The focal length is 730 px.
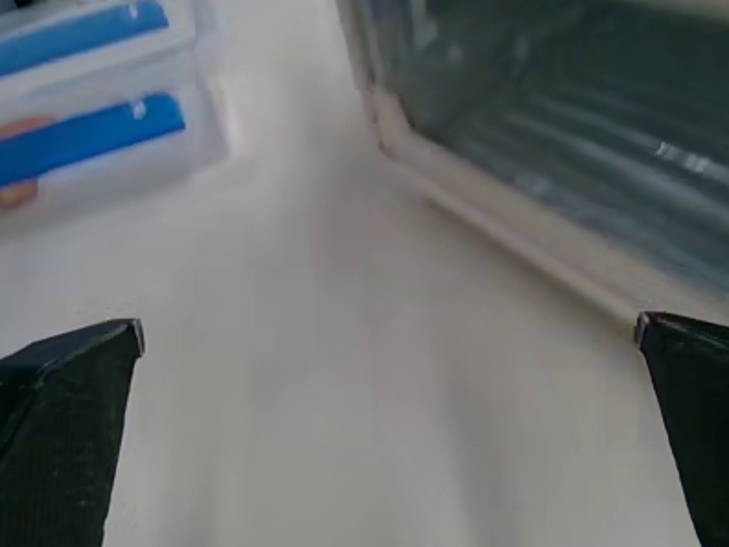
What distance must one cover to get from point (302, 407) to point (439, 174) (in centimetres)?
10.3

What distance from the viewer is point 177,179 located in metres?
0.386

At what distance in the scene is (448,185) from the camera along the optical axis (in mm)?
277

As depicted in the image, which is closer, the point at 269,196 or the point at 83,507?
the point at 83,507

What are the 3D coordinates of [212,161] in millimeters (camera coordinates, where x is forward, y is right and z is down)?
(392, -81, -60)

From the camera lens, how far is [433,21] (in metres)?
0.283

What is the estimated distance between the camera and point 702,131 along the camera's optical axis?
0.267 metres

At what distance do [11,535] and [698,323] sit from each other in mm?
81

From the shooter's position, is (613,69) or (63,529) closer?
(63,529)

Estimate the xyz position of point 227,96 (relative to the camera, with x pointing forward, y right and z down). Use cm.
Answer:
(44.4, -8.3, -10.7)

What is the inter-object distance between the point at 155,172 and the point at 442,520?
265 millimetres

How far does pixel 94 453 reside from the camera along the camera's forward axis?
0.276 feet

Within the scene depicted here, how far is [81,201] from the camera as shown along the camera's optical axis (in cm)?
39.0

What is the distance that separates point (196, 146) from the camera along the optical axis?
15.01 inches

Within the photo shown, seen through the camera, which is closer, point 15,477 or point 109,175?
point 15,477

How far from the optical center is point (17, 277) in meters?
0.349

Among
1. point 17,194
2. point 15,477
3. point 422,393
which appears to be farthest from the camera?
point 17,194

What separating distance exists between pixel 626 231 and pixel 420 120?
10.0 cm

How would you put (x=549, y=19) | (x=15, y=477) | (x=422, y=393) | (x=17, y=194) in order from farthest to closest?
(x=17, y=194) > (x=549, y=19) > (x=422, y=393) > (x=15, y=477)

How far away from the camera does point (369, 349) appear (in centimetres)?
26.1

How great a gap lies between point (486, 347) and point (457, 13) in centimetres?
13.1

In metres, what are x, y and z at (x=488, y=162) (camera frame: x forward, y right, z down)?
(0.280, 0.047, -0.042)

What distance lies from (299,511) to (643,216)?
0.473 feet
